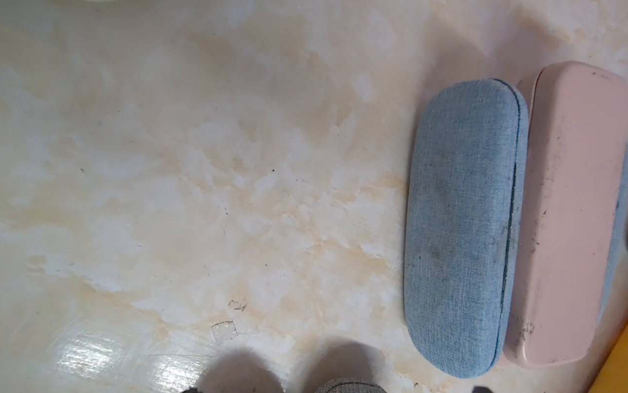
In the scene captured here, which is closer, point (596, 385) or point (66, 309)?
point (66, 309)

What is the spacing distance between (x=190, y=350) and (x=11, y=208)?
10.1 cm

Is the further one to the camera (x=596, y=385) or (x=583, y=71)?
(x=596, y=385)

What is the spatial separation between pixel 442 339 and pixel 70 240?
0.196m

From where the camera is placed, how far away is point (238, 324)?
0.184m

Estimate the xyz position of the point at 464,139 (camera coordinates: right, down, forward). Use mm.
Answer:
(79, -27, 172)

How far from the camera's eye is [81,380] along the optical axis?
162 millimetres

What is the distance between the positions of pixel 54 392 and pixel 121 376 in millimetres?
28

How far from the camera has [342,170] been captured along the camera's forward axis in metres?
0.198

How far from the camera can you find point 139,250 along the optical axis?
0.168 meters

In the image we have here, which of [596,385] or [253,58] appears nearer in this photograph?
[253,58]

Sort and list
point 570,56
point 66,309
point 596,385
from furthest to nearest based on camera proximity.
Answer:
point 596,385 → point 570,56 → point 66,309

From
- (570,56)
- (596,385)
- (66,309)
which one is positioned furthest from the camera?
(596,385)

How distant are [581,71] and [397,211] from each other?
0.386 ft

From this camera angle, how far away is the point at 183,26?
0.170 m

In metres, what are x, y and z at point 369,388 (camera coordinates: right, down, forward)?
(0.033, 0.106, 0.187)

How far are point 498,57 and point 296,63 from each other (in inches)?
5.63

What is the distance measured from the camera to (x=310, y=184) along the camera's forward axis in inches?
7.58

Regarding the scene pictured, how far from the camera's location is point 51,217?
15.7 cm

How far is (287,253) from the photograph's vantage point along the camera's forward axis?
0.625 ft

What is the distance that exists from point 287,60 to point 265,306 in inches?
5.03

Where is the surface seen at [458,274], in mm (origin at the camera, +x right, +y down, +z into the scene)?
(78, 39, 171)

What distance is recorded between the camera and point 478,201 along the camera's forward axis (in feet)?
0.542
